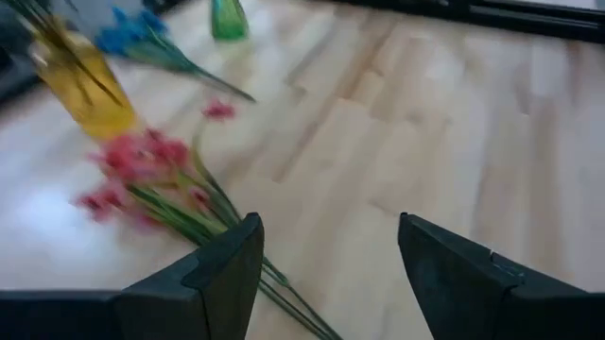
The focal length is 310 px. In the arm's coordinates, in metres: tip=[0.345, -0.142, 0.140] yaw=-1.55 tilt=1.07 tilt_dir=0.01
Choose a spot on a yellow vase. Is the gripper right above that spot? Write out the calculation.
Yellow vase: pixel (93, 98)
Spot straight below the gripper: (315, 332)
Offset right in the image ≈ -0.243 m
Offset up in the image ≈ 0.224 m
Image right, in the arm's axes = (cos(yaw), sin(yaw)) = (cos(-1.55), sin(-1.55)) = (0.021, -1.000)
Image up, in the arm's axes = (-sin(yaw), cos(yaw)) = (1.000, 0.021)
Move = offset right · image right + offset up · image up = -0.243 · (0.021, -1.000) + 0.224 · (1.000, 0.021) = (0.219, 0.248) m
New position = tip + move = (0.345, -0.142) + (0.219, 0.248) = (0.564, 0.106) m
Length of the move = √(0.219² + 0.248²) = 0.331 m
Lined up (within 0.02 m)? 0.331 ≥ 0.02, so no
